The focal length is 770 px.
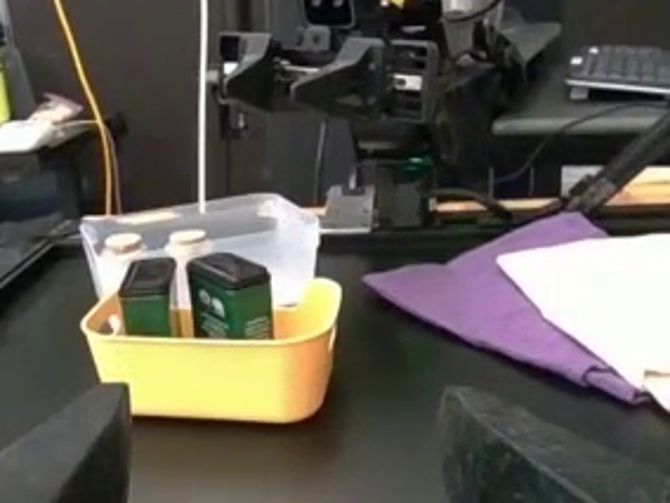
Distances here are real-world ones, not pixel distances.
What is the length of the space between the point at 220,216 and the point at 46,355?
20.2cm

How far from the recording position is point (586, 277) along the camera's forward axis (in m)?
0.63

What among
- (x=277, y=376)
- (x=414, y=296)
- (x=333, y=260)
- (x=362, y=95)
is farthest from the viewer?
(x=333, y=260)

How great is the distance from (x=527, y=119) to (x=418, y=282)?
1.852ft

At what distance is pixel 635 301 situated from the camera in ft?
1.92

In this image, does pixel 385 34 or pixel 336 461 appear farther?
pixel 385 34

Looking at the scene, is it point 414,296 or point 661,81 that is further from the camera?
point 661,81

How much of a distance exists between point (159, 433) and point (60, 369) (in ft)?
0.41

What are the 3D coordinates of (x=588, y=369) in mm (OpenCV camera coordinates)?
(151, 73, 496)

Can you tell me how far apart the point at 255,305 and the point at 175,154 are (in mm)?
1885

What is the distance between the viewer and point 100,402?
9.4 centimetres

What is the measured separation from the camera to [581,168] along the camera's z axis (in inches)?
44.37

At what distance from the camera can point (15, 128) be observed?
221.1cm

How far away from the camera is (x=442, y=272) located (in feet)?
2.20

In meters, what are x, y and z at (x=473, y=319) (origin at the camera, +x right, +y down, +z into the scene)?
(0.097, 0.050, 0.580)

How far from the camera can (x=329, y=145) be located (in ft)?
3.47

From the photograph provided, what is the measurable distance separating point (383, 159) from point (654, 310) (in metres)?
0.29

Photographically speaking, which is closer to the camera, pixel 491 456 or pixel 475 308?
pixel 491 456

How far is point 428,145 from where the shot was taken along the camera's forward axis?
0.75 meters

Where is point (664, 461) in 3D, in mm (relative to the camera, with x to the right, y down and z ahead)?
(164, 108, 418)

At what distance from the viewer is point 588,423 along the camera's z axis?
1.486 feet

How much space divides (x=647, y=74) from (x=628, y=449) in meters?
0.91

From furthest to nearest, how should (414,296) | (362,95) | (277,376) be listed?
(414,296)
(362,95)
(277,376)
